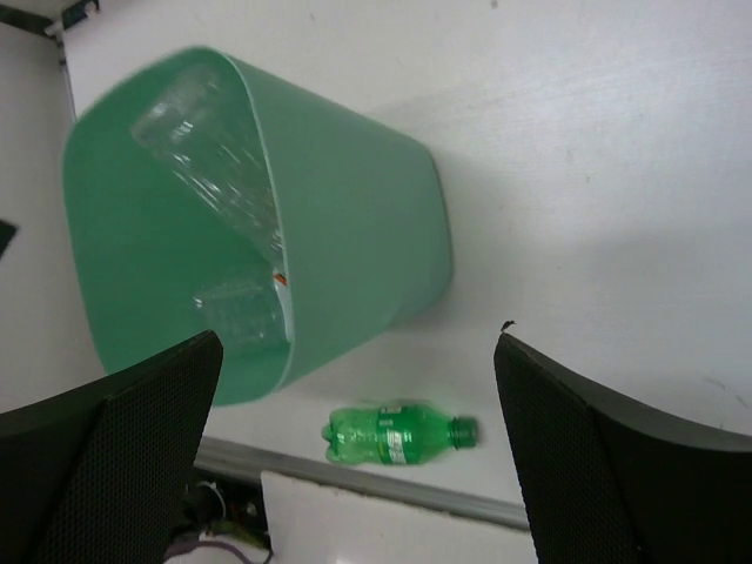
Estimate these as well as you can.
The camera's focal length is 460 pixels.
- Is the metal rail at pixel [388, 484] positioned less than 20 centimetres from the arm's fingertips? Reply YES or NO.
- NO.
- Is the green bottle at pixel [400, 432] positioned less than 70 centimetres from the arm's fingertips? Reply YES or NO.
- YES.
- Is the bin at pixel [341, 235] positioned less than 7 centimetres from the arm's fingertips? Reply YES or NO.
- NO.
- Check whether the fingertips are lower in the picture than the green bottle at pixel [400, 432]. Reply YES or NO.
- NO.
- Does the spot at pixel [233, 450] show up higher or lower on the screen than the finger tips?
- Lower.
